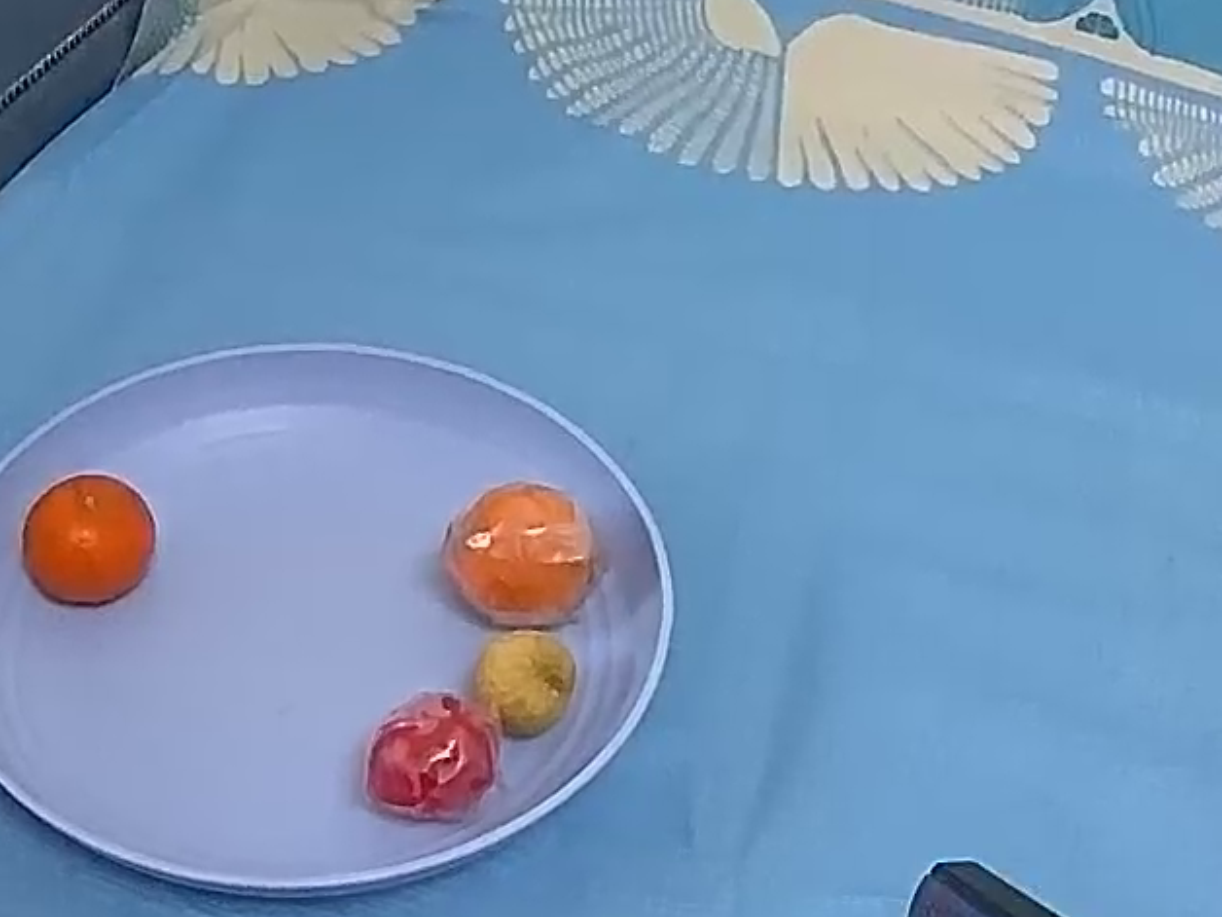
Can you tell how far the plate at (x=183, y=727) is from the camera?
roughly 379 millimeters
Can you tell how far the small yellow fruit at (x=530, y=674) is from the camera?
roughly 370 millimeters
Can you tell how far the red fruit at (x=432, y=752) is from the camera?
roughly 349 millimeters
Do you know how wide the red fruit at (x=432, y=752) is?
roughly 32 millimeters
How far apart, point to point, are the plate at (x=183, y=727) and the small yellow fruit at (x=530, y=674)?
roughly 92 millimeters
